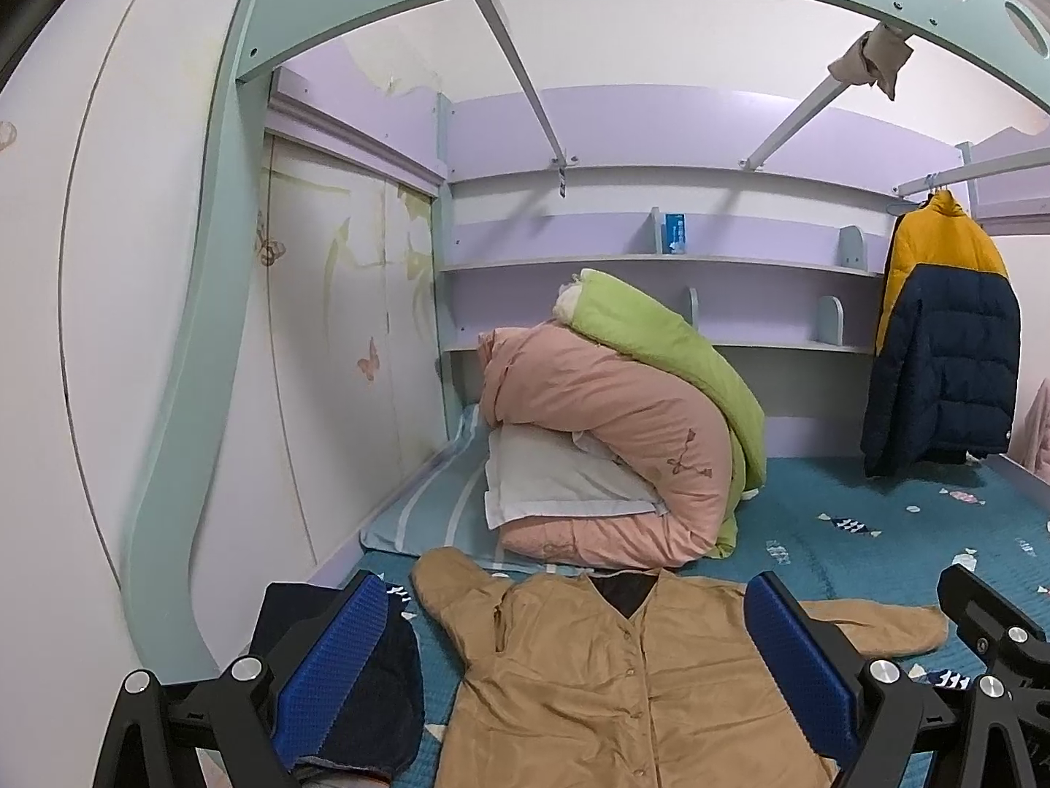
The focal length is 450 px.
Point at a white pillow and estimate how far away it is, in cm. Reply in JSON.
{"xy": [551, 482], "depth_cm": 90.9}
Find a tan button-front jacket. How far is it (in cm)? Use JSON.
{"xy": [601, 716], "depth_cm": 54.2}
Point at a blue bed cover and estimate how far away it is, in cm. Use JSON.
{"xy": [856, 534], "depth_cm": 98.2}
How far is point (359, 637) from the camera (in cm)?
9.6
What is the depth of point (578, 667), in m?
0.647
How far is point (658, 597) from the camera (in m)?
0.809
